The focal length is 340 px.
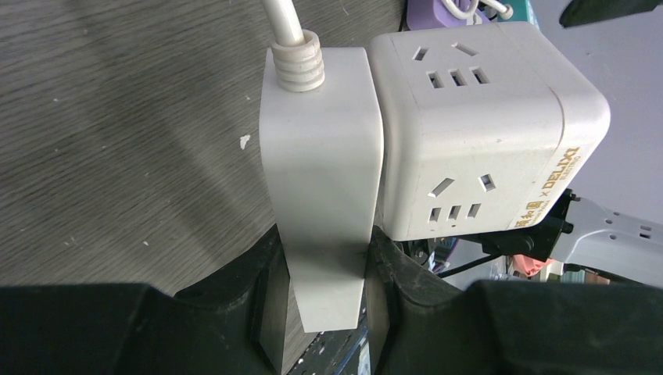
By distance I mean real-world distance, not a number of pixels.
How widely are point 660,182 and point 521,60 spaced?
0.679m

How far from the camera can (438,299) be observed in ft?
0.220

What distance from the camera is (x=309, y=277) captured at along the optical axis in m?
0.133

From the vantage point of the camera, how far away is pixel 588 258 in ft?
1.137

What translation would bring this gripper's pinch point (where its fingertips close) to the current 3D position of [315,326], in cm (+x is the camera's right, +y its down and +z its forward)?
(-0.6, 5.4, 2.8)

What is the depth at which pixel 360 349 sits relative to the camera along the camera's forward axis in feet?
1.198

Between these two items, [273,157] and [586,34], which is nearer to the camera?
[273,157]

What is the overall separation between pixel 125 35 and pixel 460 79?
0.152 metres

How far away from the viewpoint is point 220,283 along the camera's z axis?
8.0 cm

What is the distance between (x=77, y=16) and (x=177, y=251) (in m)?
0.122

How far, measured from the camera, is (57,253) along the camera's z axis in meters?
0.149

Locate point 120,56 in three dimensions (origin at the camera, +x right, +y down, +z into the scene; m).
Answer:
(-0.099, -0.062, 0.157)

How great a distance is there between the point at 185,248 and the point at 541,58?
19.1cm

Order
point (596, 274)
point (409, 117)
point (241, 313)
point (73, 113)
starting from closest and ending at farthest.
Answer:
point (241, 313), point (409, 117), point (73, 113), point (596, 274)

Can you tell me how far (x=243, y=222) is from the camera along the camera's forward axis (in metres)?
0.226

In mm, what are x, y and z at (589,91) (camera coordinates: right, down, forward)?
(69, -26, 89)

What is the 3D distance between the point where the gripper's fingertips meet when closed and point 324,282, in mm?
23

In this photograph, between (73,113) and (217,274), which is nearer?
(217,274)

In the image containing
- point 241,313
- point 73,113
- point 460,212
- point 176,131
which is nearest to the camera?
point 241,313

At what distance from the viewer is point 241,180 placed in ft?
0.719

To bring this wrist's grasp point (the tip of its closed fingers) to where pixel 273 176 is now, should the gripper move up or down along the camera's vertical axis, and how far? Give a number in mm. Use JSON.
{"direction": "up", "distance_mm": 21}

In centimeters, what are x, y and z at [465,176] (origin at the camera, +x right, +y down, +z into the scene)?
(3.8, -0.4, 9.6)

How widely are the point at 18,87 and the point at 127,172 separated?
0.052m

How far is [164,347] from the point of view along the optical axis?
4.3cm

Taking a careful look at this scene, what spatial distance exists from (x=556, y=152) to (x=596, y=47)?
0.583 metres

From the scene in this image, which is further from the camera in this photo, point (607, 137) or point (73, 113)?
point (607, 137)

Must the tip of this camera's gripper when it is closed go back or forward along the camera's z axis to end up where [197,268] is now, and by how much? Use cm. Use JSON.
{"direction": "forward", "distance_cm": 5.5}
